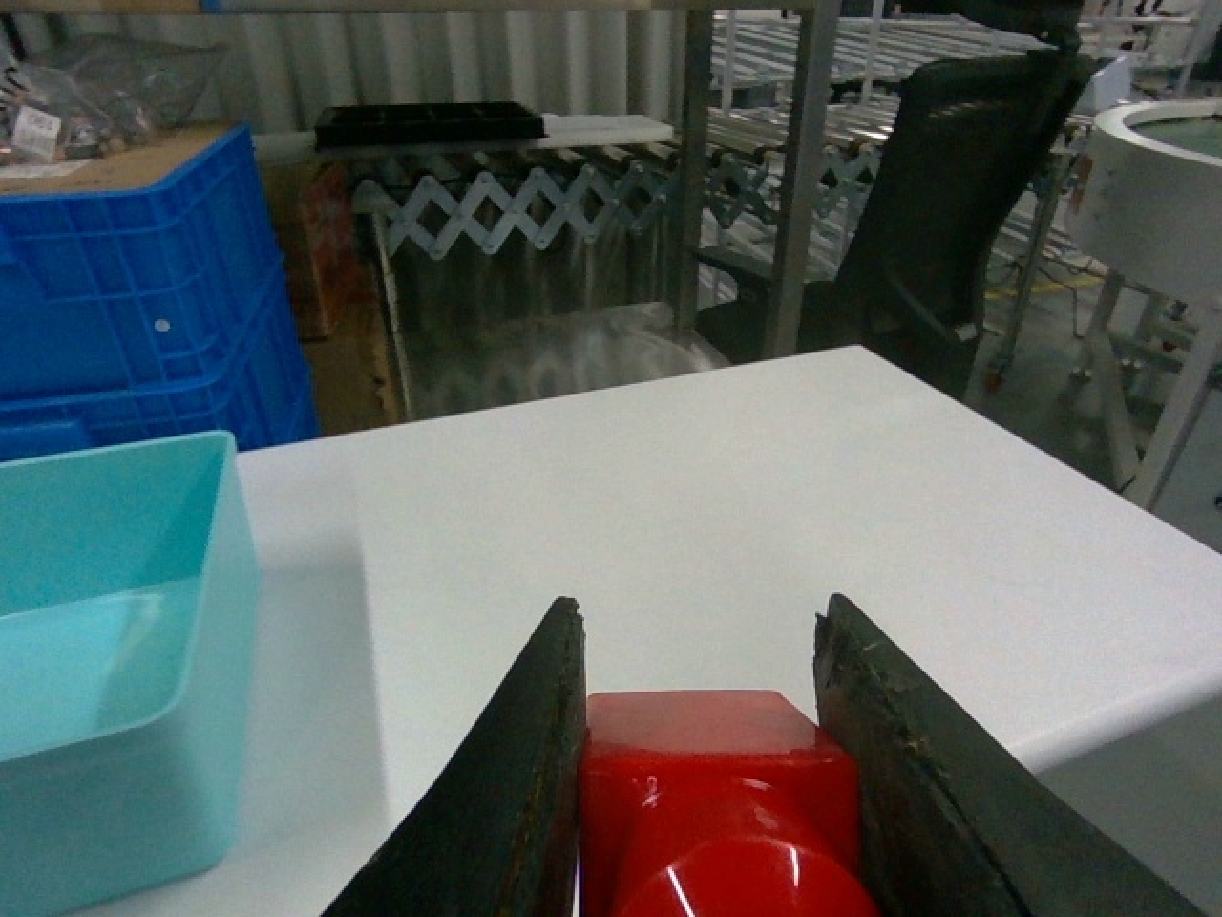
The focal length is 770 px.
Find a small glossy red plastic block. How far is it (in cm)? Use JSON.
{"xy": [718, 801], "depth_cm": 7.5}
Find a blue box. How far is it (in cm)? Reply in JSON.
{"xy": [128, 577], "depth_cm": 48.5}
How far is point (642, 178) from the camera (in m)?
1.666
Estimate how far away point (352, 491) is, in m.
0.596
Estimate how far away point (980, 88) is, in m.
1.108
